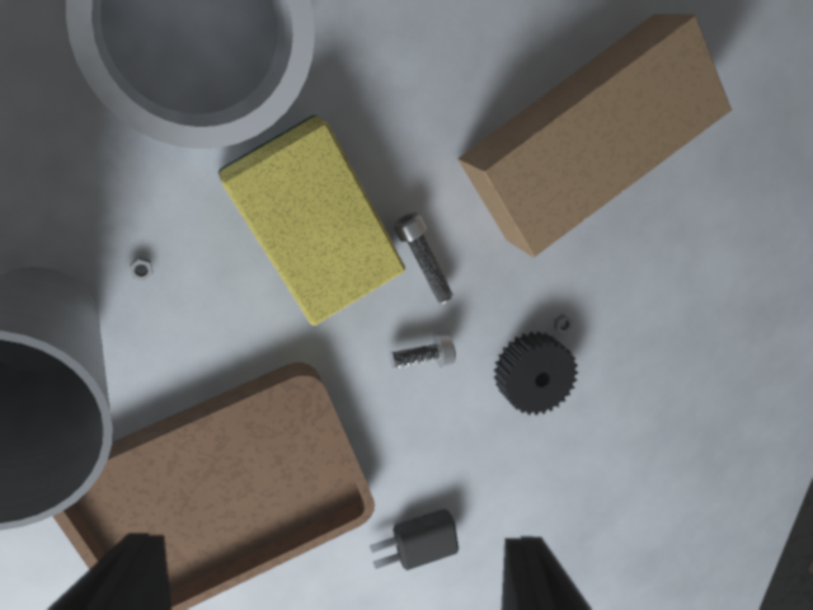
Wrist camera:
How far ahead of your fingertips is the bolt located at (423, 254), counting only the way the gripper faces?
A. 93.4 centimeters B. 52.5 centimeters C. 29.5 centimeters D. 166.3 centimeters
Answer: C.
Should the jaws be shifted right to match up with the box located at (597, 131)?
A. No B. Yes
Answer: B.
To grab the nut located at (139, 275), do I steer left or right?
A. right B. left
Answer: B.
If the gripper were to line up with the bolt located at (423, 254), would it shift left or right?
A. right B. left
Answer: A.
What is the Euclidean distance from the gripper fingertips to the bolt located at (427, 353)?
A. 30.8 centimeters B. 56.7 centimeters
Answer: A.
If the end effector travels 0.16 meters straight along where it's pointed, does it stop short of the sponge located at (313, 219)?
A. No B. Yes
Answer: B.
